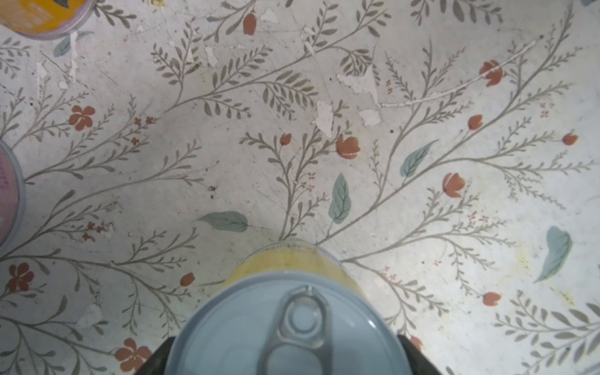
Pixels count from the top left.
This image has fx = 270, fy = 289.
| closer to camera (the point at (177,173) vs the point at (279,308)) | the point at (279,308) |
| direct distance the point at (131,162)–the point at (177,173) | 2.6 cm |
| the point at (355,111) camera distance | 14.3 cm |
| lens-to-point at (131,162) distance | 13.9 cm |
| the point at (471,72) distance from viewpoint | 14.5 cm |
